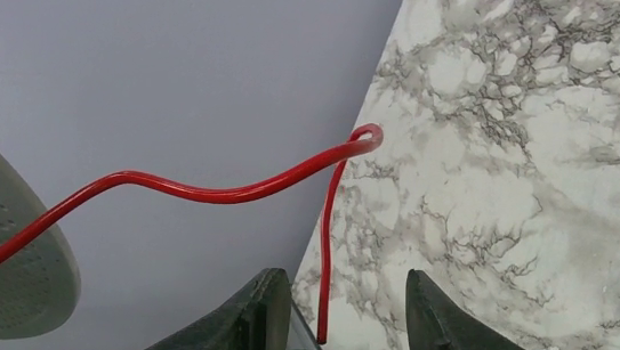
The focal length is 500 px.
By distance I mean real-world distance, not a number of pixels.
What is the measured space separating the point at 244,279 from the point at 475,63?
47.7cm

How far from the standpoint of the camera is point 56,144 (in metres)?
0.674

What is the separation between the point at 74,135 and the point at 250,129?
0.736ft

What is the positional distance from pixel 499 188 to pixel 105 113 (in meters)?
0.517

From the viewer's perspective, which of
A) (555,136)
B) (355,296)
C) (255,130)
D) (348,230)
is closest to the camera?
(555,136)

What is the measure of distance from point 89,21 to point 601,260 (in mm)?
632

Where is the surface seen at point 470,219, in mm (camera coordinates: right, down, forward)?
(137, 38, 409)

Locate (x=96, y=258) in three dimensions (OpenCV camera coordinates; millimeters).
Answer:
(-294, 117, 712)

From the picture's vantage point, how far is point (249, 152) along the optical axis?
28.95 inches

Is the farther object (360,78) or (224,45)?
(360,78)

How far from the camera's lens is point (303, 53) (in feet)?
2.386

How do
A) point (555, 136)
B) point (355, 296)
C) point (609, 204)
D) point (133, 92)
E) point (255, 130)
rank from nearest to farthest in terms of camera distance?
point (609, 204) → point (555, 136) → point (355, 296) → point (133, 92) → point (255, 130)

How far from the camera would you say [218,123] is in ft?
2.354

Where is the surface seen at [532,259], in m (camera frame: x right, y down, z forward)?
(0.157, 0.059, 0.331)

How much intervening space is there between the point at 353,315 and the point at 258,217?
0.872ft

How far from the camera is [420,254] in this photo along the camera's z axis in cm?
45.9

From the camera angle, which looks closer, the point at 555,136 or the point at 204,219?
the point at 555,136

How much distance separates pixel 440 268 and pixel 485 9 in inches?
10.47

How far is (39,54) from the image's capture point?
0.652m

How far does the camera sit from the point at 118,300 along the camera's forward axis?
73.0 centimetres

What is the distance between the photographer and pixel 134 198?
71.0 centimetres

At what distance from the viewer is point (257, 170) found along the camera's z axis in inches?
29.25

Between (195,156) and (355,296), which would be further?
(195,156)
